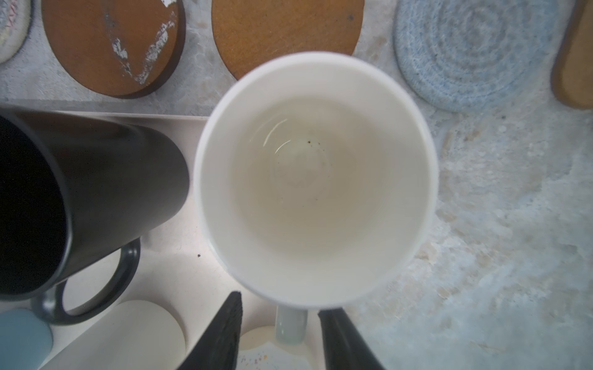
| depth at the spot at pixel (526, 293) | 0.18 meters |
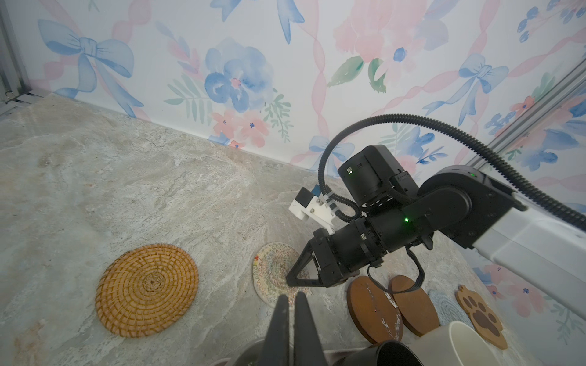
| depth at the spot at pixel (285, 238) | 0.40 meters |
